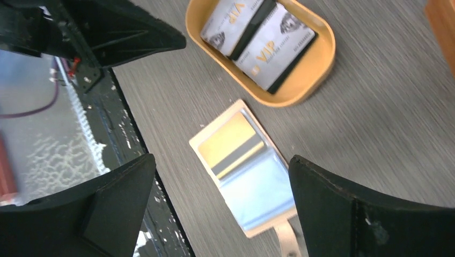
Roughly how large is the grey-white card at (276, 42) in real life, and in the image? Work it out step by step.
Physical span: about 8.5 cm
Opposite edges: (249, 76), (297, 18)
Apparent span = sqrt((297 - 249)^2 + (76 - 18)^2) = 75 px
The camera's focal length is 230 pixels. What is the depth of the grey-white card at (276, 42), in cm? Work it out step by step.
Distance = focal length * physical span / apparent span = 230 * 8.5 / 75 = 26.1 cm
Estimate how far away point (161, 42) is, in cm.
20.2
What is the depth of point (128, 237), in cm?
11.0
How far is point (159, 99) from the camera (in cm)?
37.8
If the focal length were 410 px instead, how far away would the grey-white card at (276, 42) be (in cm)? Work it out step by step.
Distance = focal length * physical span / apparent span = 410 * 8.5 / 75 = 46.5 cm
